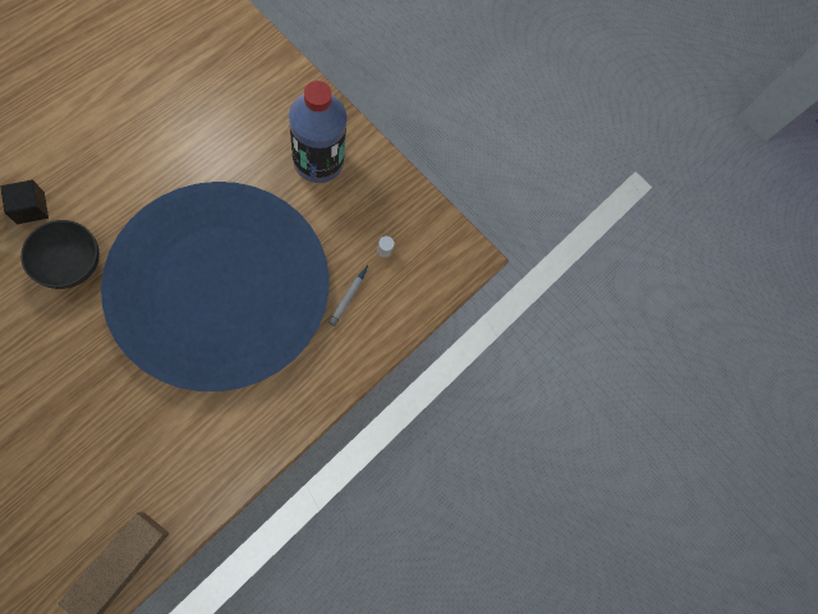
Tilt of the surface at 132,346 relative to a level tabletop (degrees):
15°
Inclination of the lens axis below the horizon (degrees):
72°
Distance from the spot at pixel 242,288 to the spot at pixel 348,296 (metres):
0.13m
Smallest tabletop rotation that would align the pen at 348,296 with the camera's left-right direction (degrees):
61°
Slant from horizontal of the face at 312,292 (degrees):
15°
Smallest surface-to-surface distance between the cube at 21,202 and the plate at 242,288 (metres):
0.09m
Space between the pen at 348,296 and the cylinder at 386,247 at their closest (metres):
0.02m
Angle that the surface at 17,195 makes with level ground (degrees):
0°
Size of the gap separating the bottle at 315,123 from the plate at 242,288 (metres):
0.05m
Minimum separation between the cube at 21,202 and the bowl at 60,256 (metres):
0.02m
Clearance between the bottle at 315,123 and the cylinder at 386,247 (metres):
0.11m
